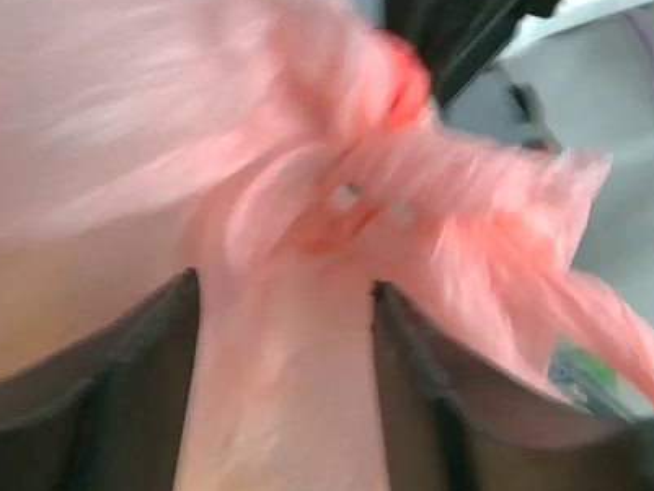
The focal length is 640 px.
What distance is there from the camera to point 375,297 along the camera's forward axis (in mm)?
135

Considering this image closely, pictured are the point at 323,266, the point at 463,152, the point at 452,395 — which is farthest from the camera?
the point at 323,266

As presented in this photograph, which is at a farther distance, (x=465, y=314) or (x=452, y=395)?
(x=465, y=314)

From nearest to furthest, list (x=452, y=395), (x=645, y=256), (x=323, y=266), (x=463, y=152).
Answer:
1. (x=452, y=395)
2. (x=463, y=152)
3. (x=323, y=266)
4. (x=645, y=256)

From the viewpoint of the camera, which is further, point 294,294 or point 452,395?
point 294,294

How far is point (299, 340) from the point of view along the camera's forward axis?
167mm

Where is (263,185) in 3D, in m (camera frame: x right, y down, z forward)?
(-0.016, -0.015, 0.158)

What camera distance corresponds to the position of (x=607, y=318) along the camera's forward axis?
0.146 meters

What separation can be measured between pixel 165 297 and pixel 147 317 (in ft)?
0.040

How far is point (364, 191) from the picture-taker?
15.6 centimetres

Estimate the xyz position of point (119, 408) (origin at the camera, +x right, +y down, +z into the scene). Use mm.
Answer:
(-27, 21, 83)

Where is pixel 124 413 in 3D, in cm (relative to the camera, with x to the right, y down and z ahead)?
(-2.7, 2.2, 8.6)

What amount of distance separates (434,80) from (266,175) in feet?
0.193

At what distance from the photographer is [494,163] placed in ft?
0.465

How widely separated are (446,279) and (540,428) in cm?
7.7

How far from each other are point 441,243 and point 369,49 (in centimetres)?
4.9

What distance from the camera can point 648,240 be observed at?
1367 millimetres

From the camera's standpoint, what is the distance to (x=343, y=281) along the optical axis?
165 mm

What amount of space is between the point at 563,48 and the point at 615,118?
19.2 cm

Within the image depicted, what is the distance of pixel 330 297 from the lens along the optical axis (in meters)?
0.166

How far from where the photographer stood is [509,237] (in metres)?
0.152

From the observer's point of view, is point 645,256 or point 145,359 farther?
point 645,256

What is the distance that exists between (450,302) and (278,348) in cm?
4.7
